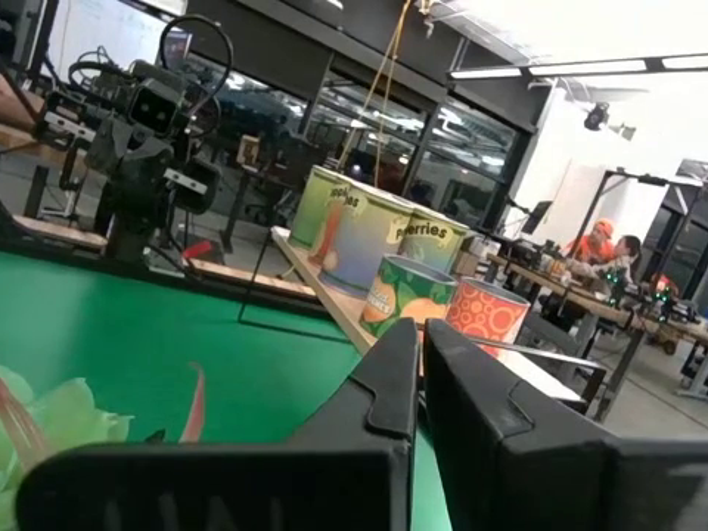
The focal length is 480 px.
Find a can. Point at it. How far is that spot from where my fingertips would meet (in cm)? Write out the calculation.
Where the fingertips would meet: pixel (427, 343), depth ≈ 10.9 cm
Can: pixel (410, 289), depth ≈ 34.4 cm
Ahead = object depth - fingertip depth = 34.4 - 10.9 = 23.5 cm
Right of the fingertips ≈ 1.0 cm
Down from the fingertips ≈ 0.2 cm
Total distance = sqrt(ahead^2 + right^2 + down^2) = sqrt(23.5^2 + 1.0^2 + 0.2^2) = 23.5 cm
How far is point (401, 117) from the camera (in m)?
4.791
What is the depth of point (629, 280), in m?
3.425
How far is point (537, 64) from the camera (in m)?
4.420
